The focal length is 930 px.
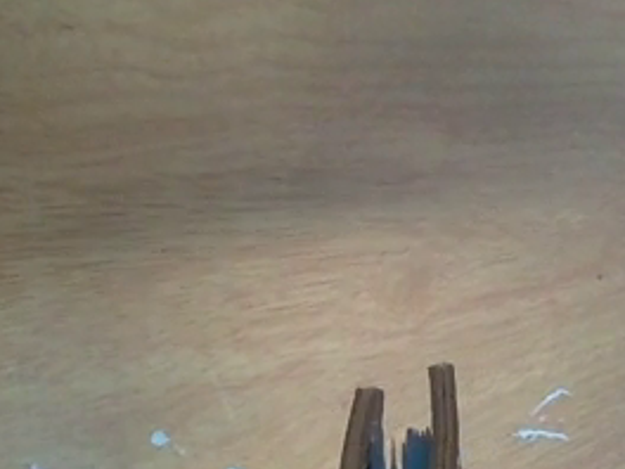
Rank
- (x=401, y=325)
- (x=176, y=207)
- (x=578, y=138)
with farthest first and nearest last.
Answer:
(x=578, y=138) → (x=401, y=325) → (x=176, y=207)

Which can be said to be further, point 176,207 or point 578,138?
point 578,138

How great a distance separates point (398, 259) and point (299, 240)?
0.046 meters

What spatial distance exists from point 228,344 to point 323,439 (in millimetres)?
52

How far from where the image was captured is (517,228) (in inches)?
13.64

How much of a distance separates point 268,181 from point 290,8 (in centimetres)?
4.6

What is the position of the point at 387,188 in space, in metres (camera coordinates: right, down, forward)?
(0.023, -0.014, 0.288)

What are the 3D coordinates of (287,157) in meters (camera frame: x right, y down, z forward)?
(-0.006, -0.020, 0.256)

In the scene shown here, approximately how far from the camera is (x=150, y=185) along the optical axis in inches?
8.81

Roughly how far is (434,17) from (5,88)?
150 millimetres

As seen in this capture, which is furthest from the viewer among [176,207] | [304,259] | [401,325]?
[401,325]

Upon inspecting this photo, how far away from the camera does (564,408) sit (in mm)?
388

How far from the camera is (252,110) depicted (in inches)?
9.67

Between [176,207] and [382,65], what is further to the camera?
[382,65]

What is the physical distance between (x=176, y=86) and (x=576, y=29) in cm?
20.1

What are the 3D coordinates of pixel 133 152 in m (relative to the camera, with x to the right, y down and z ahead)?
(-0.041, -0.018, 0.220)

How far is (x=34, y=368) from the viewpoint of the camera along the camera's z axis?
0.669ft

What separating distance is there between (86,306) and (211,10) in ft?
0.258

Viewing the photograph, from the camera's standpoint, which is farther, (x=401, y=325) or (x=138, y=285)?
(x=401, y=325)

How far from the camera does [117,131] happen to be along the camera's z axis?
0.216 metres

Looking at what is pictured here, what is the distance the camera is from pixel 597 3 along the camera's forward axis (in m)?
0.377

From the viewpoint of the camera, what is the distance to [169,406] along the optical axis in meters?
0.232

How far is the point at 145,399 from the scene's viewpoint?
226 millimetres
